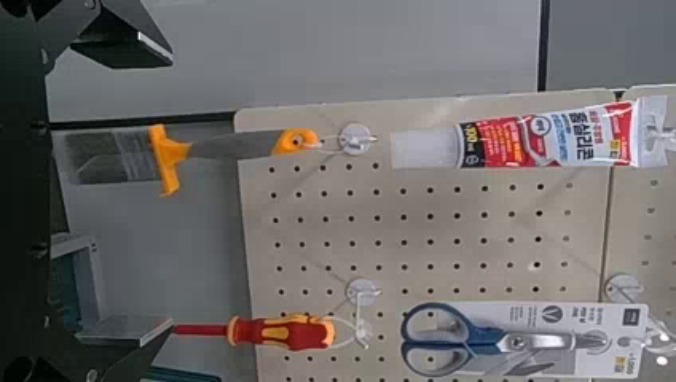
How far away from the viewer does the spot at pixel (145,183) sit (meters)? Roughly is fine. 0.44 meters
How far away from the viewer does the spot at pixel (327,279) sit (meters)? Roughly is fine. 0.40 meters
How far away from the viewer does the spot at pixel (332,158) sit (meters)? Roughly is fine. 0.38 meters
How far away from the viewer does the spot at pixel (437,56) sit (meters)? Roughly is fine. 0.38 meters
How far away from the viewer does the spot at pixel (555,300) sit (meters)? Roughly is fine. 0.38 meters
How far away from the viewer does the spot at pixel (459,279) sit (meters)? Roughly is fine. 0.39 meters
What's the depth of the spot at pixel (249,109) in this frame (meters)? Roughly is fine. 0.38 meters
